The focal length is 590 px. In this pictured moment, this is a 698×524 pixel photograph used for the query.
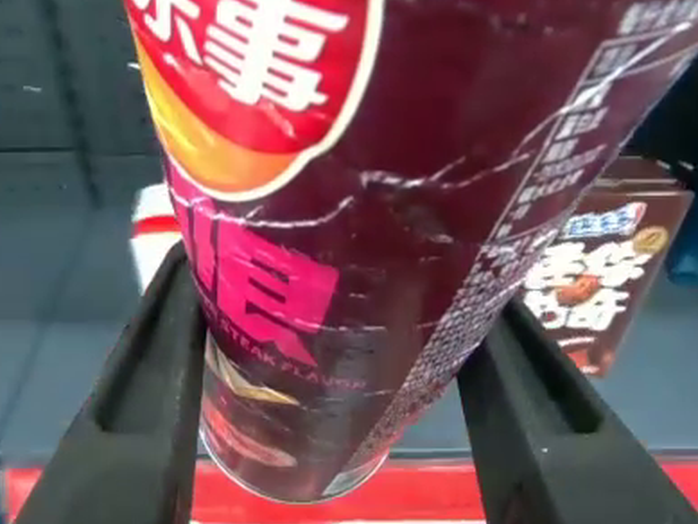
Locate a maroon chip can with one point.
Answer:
(325,221)

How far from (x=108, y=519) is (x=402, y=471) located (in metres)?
0.309

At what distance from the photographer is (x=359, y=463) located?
12.3 centimetres

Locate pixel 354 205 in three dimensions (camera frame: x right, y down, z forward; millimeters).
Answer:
(0, -6, 61)

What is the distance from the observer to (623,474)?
0.079 metres

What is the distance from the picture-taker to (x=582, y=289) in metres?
0.371

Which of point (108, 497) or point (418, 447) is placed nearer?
point (108, 497)

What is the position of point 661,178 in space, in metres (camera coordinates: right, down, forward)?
(0.173, -0.046, 0.348)

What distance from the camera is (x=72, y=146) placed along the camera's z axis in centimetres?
52.7

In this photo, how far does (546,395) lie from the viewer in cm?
9.3

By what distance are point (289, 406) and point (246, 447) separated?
2.7cm

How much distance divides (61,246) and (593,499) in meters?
0.495

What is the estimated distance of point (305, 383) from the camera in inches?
3.58

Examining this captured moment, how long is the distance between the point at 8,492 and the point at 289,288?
35.3cm

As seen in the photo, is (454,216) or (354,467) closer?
(454,216)

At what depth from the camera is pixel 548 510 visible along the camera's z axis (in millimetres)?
76

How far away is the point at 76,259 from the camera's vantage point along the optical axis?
0.471m

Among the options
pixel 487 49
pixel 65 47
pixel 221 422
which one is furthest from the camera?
pixel 65 47
